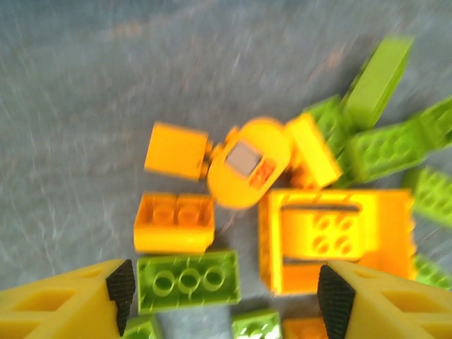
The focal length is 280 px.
If y counts upward from the bottom of the image, does min(y of the orange lego at [173, 224], y of the green brick at [173, 282]) equal the y of the orange lego at [173, 224]? Answer: no
A mislabeled point sits on the orange lego at [173, 224] although it was supposed to mark the small orange studded plastic brick at [309, 328]. Is the mistake an offset to the left or right? Answer: left
Suppose this picture is shown in a mirrored, selfie-style preview. Does the small orange studded plastic brick at [309, 328] appear on the right or left side of the orange lego at [173, 224]? Answer: left
